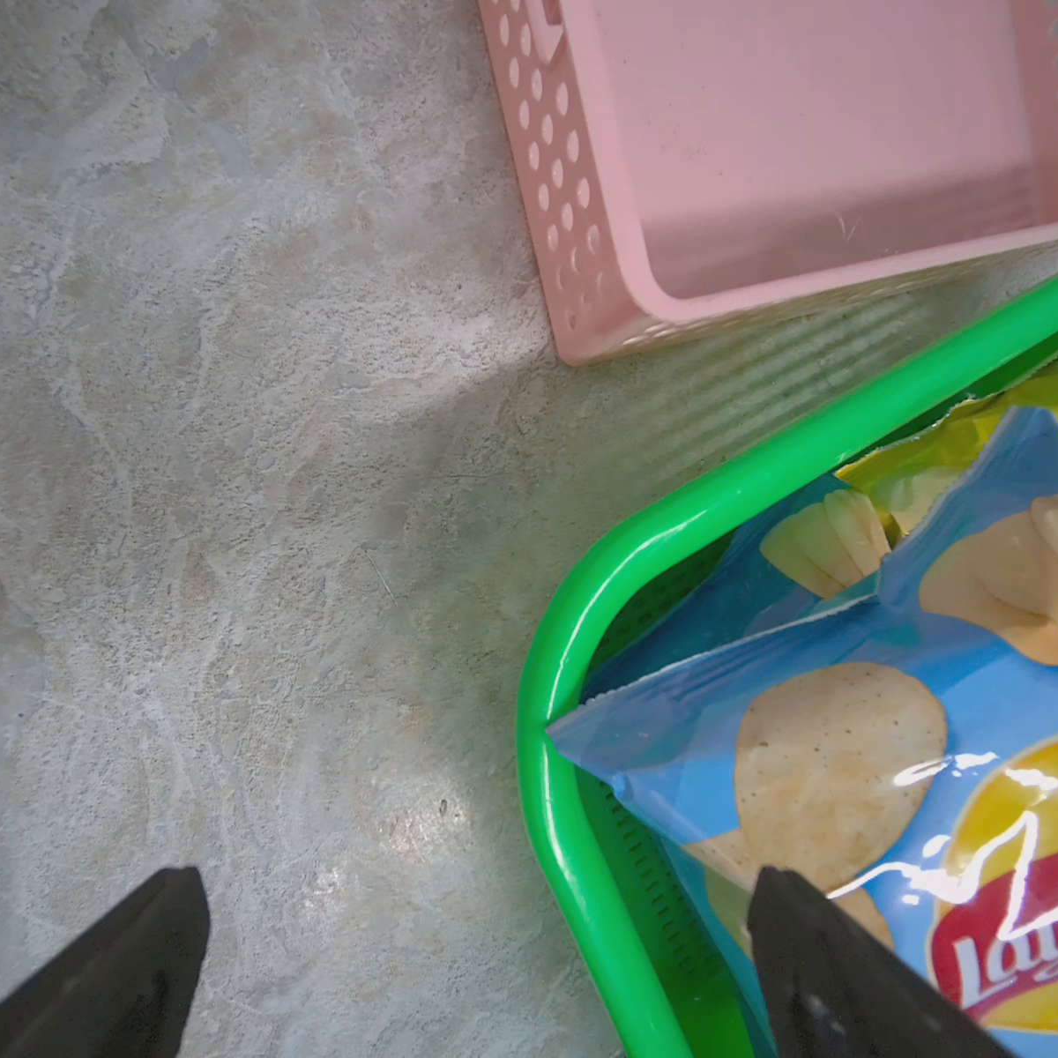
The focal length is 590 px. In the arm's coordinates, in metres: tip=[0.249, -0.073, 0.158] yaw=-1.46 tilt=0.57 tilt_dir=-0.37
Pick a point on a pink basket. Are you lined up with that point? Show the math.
Pink basket: pixel (771, 156)
Spot straight below the gripper: (379, 695)
Offset right in the image: about 0.182 m
Offset up in the image: about 0.228 m
Image right, in the arm's axes = (cos(yaw), sin(yaw)) = (cos(-1.46), sin(-1.46)) = (0.111, -0.994)
Image up, in the arm's axes = (-sin(yaw), cos(yaw)) = (0.994, 0.111)
Move = offset right * image right + offset up * image up = 0.182 * (0.111, -0.994) + 0.228 * (0.994, 0.111) = (0.247, -0.156) m
Goal = tip + move = (0.249, -0.073) + (0.247, -0.156) = (0.496, -0.229) m
Length of the move = sqrt(0.247^2 + (-0.156)^2) = 0.292 m
Lined up (within 0.02 m)? 0.292 >= 0.02, so no
